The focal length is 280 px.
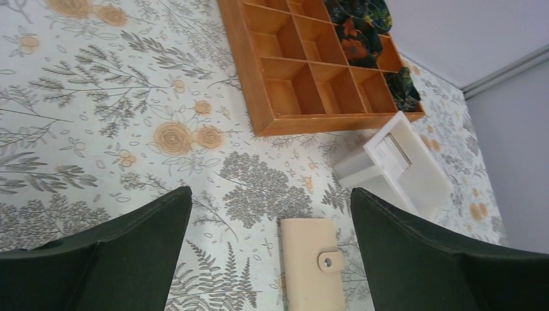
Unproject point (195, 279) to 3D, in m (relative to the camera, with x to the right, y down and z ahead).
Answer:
(-0.076, 0.115, 0.263)

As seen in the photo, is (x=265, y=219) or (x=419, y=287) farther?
(x=265, y=219)

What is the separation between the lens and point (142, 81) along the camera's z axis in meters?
0.306

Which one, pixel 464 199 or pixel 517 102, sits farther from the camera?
pixel 517 102

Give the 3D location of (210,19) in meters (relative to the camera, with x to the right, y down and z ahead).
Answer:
(-0.092, -0.196, 0.391)

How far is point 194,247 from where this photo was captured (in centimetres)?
27.3

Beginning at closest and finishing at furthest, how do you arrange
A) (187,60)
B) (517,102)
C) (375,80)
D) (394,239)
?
(394,239) → (187,60) → (375,80) → (517,102)

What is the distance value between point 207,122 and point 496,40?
28.26 inches

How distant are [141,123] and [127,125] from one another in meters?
0.014

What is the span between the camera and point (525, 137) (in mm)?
674

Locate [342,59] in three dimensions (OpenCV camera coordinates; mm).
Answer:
(106, -158, 444)

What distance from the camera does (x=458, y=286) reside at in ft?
0.205

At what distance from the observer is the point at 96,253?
0.069 metres

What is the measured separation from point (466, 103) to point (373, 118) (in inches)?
21.98

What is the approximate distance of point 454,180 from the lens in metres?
0.581

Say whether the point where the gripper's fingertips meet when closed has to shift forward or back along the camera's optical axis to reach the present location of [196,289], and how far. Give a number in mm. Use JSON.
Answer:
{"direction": "forward", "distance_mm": 111}

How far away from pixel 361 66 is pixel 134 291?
1.499 ft

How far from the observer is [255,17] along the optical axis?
0.394 meters

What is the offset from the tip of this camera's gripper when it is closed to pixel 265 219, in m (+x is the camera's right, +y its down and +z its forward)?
(-0.010, 0.053, 0.174)

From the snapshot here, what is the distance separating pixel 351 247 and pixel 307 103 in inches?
8.16

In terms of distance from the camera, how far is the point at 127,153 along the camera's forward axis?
0.893ft

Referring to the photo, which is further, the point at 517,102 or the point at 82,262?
the point at 517,102

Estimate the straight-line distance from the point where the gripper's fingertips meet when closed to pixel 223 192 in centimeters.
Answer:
17.1

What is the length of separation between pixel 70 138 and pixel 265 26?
298 millimetres

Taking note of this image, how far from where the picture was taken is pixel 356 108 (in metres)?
0.430

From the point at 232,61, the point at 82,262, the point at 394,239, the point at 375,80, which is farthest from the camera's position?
the point at 375,80

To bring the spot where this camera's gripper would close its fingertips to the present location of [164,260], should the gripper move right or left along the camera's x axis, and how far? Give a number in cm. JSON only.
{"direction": "left", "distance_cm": 4.3}
